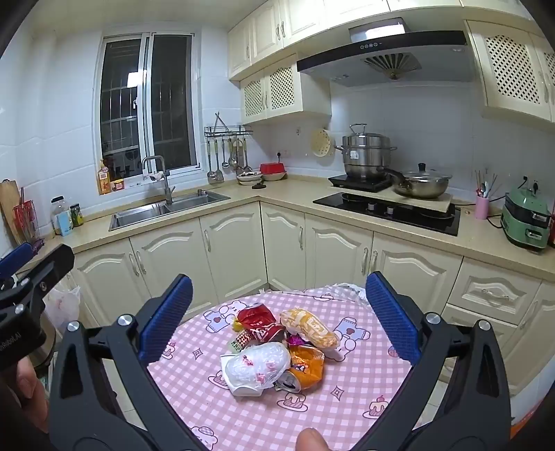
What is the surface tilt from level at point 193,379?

about 0 degrees

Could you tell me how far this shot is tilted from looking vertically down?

about 68 degrees

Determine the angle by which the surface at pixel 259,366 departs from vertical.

about 76 degrees

